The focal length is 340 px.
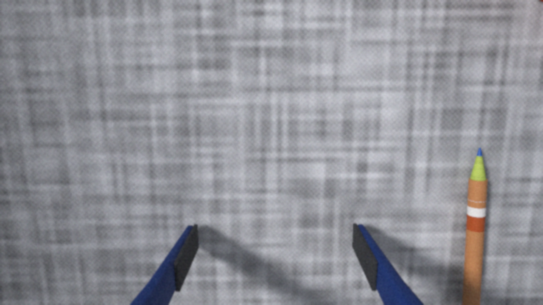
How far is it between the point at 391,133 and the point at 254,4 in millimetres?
83

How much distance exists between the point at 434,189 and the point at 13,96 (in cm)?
19.6

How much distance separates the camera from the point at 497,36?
5.85 inches

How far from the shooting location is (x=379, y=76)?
0.498 ft

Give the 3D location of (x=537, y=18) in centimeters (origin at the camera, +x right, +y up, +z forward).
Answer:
(11.4, 5.8, 14.7)

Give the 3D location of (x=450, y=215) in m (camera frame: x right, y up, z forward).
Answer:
(0.085, -0.030, 0.163)

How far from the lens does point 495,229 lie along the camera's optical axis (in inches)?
6.48

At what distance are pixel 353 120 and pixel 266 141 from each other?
0.040m

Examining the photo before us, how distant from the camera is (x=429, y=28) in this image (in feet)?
0.486

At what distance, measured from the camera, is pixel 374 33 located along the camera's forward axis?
14.8 cm

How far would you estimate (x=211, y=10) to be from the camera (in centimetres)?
14.7

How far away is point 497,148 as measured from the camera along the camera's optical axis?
158 millimetres

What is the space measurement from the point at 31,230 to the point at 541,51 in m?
0.247

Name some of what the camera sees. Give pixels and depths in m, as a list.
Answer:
- pen (475, 233): 0.158 m

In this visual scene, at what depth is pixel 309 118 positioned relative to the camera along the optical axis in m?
0.155
